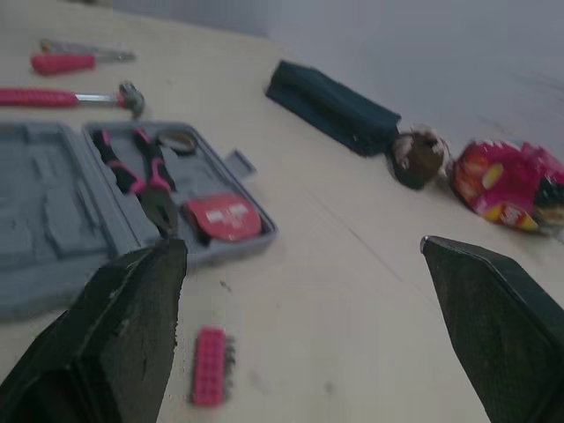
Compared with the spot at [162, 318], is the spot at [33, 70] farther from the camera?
yep

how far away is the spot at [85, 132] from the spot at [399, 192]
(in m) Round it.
approximately 0.40 meters

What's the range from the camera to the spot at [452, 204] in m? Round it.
approximately 0.52 meters

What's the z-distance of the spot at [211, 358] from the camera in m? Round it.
approximately 0.20 meters

